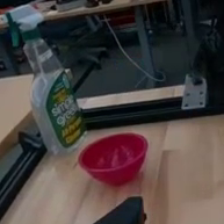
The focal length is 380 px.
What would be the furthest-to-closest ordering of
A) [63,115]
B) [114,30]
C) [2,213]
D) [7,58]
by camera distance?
1. [114,30]
2. [7,58]
3. [63,115]
4. [2,213]

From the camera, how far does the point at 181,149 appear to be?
2.227 ft

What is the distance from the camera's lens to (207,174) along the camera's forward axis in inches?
23.20

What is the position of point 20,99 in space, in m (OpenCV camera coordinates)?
(-0.223, -0.029, 1.007)

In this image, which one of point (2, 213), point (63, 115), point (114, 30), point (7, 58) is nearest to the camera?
point (2, 213)

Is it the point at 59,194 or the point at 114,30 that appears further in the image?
the point at 114,30

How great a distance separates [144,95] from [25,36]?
0.328 m

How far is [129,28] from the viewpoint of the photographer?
3935 millimetres

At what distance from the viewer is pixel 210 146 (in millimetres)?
658

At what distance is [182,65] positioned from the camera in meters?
3.373

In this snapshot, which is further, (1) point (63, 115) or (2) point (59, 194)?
(1) point (63, 115)

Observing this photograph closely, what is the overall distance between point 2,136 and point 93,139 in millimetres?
186

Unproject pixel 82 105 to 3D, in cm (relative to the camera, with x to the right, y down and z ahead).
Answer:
(-6.7, -1.5, 96.9)

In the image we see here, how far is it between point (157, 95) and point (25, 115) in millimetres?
302

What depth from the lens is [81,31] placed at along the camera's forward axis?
3.814 metres

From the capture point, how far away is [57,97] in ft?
2.463

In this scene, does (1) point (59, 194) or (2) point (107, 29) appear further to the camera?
(2) point (107, 29)

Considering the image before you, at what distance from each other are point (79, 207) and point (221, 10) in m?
0.392

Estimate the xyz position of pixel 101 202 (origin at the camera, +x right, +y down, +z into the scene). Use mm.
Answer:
(-16, 144, 601)

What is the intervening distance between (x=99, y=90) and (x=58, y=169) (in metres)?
2.691

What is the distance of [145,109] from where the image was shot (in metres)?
0.841

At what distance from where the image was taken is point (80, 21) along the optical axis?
12.630 feet

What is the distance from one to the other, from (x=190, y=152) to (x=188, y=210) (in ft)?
0.506
